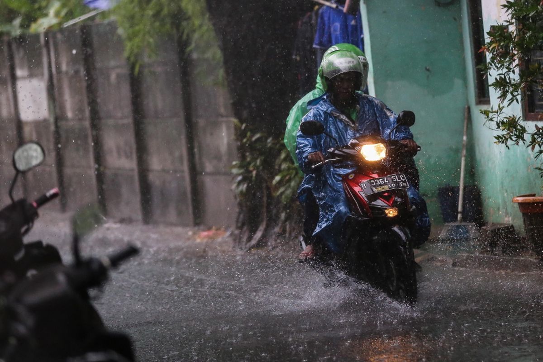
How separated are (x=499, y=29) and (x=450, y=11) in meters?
5.02

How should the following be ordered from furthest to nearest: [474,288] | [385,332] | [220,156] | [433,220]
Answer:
[220,156] > [433,220] > [474,288] > [385,332]

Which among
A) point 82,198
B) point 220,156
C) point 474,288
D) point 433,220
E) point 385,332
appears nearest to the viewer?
point 385,332

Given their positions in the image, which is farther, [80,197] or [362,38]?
[80,197]

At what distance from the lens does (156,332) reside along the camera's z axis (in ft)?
40.6

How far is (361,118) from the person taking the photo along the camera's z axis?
1340 cm

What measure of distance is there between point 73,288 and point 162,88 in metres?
18.8

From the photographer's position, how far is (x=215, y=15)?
69.4ft

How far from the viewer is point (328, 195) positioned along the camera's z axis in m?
12.9

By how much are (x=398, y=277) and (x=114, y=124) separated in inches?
563

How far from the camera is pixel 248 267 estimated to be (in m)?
17.7

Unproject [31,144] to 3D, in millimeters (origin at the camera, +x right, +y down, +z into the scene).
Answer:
(-1007, -155, 7293)

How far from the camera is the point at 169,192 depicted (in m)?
24.3

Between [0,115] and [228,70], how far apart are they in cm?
1125

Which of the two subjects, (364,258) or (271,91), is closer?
(364,258)

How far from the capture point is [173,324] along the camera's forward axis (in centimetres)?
1285

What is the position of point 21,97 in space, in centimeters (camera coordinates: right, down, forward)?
(-433, -146, 3017)

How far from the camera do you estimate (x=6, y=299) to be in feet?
16.7

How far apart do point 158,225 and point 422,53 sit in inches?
280

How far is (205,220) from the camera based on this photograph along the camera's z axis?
23.3m

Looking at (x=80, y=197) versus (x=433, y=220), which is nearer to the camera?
(x=433, y=220)

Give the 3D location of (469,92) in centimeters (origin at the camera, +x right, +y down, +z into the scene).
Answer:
(215, -96, 1895)

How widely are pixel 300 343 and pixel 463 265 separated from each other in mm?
5052
